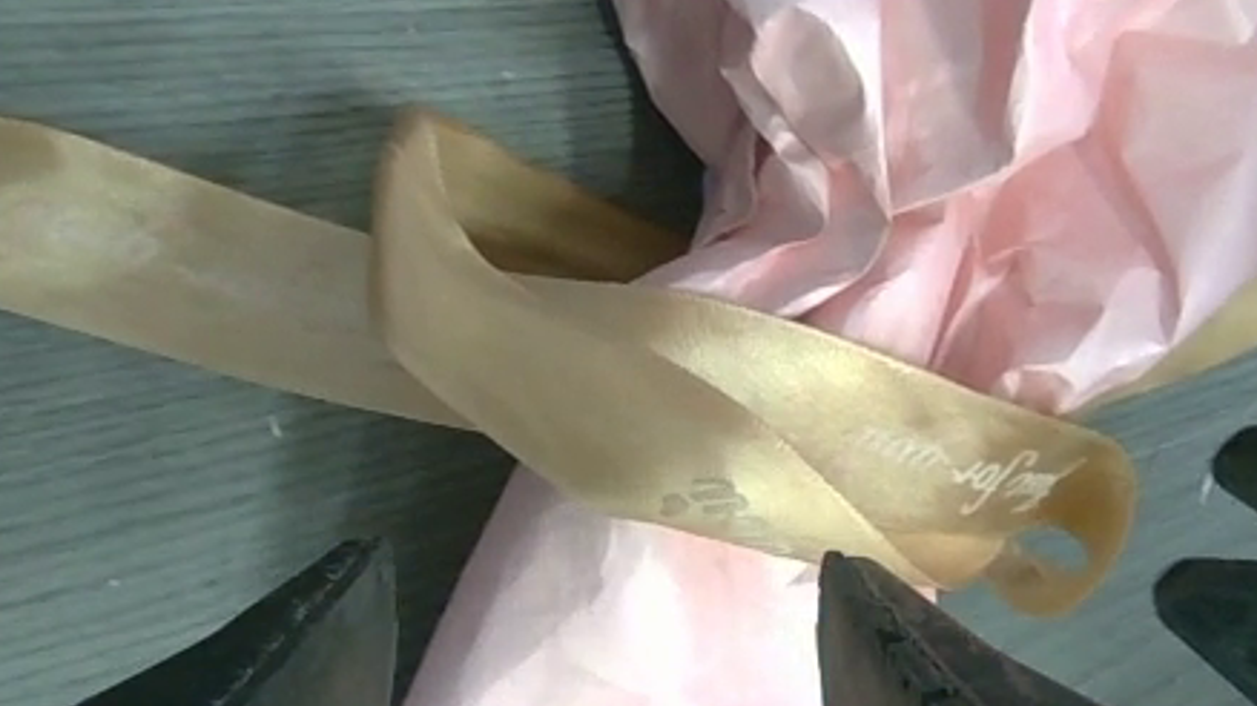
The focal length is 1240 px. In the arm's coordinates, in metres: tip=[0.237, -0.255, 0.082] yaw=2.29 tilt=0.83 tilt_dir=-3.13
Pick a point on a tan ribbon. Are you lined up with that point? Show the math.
Tan ribbon: at (718, 423)
Going straight down, the gripper lands at: (359, 438)
Gap right in the picture: about 0.025 m
Gap up in the picture: about 0.012 m
Picture right, in the arm's axes = (cos(yaw), sin(yaw)) = (cos(2.29), sin(2.29)) = (-0.659, 0.752)
Picture up, in the arm's axes = (-sin(yaw), cos(yaw)) = (-0.752, -0.659)
Move = gap right * picture right + gap up * picture up = 0.025 * (-0.659, 0.752) + 0.012 * (-0.752, -0.659) = (-0.025, 0.011) m
New position = tip + move = (0.237, -0.255) + (-0.025, 0.011) = (0.212, -0.244) m
Length of the move = sqrt((-0.025)^2 + 0.011^2) = 0.027 m
Lined up (within 0.02 m)? 0.027 >= 0.02, so no
